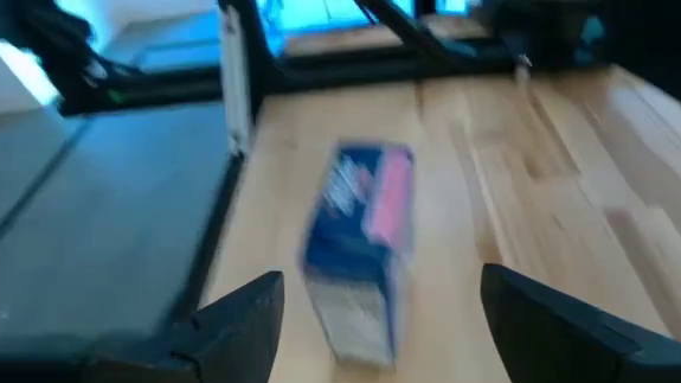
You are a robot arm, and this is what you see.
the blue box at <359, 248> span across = 4 cm.
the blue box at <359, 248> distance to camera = 16 cm.
